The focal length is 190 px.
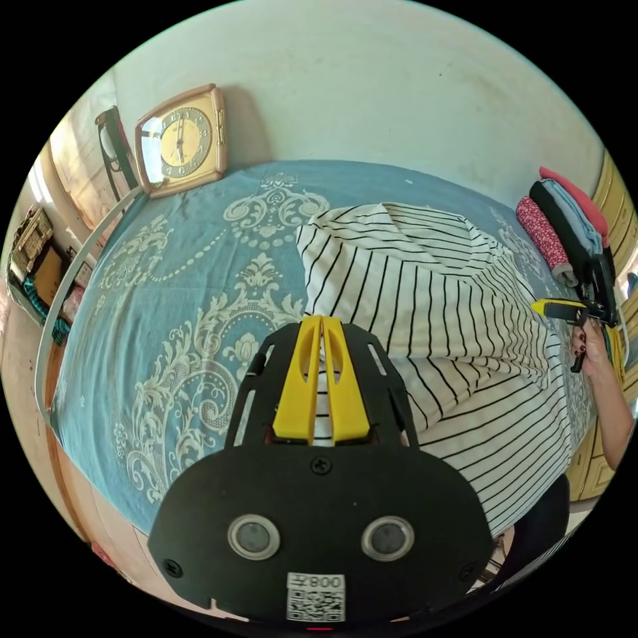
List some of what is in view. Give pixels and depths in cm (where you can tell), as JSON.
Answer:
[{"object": "clock", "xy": [179, 143]}, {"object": "shirt", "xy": [425, 299], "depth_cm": 28.7}]

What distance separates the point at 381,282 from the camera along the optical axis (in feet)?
0.994

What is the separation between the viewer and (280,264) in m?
0.331

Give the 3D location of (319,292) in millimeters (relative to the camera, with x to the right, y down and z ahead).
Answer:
(-3, -49, 280)

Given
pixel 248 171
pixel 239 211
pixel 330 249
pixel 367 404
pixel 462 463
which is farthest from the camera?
pixel 248 171

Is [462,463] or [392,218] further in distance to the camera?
[392,218]

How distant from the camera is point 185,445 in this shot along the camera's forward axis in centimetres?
19.1

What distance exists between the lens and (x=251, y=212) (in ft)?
1.346

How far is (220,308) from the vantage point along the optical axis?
0.955ft

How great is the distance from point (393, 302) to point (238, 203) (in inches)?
19.22

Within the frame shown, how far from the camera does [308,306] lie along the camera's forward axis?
0.273 meters

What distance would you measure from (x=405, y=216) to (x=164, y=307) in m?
0.583

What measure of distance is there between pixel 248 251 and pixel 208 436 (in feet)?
1.103

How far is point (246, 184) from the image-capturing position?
48.4cm

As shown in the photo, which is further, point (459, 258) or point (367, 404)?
point (459, 258)

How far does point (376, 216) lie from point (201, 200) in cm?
55.9

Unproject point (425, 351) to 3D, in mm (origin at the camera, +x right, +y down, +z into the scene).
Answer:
(151, 39, 247)

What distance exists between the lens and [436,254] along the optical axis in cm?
35.5
